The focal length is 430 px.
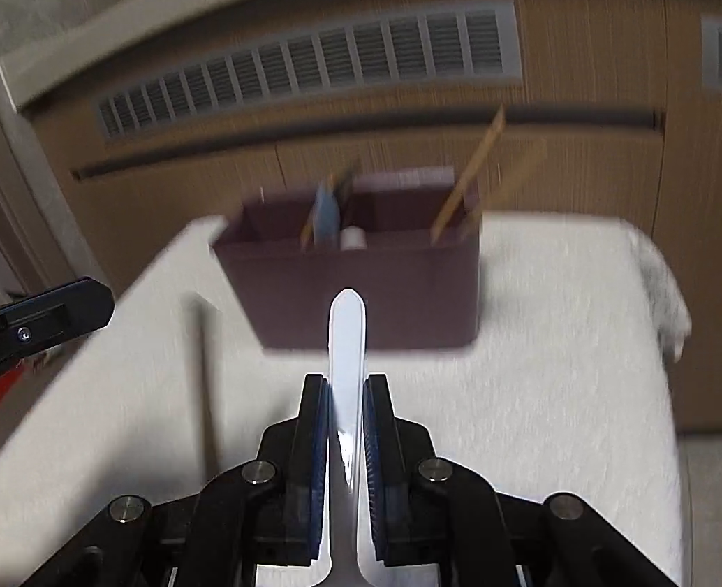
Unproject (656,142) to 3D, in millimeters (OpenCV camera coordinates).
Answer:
(299, -146, 338)

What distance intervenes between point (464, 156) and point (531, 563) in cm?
41.3

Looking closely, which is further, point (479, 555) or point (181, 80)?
point (181, 80)

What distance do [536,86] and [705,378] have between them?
1.670ft

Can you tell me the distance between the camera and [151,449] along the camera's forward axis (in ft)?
0.928

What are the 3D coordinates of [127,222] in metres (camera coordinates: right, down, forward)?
(-0.399, -0.119, 0.652)

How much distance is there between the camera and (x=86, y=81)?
48.6cm

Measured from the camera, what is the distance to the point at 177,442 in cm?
28.6

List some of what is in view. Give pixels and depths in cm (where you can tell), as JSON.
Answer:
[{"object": "maroon caddy", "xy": [415, 296], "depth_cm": 28.2}, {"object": "white spoon", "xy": [345, 501]}]

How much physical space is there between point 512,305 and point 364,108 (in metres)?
0.250

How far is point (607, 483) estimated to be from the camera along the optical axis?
20.3cm

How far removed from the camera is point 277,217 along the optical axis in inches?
13.51

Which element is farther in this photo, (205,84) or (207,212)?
(207,212)

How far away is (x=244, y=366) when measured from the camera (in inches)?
13.33

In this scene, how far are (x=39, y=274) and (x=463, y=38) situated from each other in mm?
783

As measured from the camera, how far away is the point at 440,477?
0.079m

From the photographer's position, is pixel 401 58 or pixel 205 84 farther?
pixel 205 84

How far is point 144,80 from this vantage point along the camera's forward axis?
464 millimetres
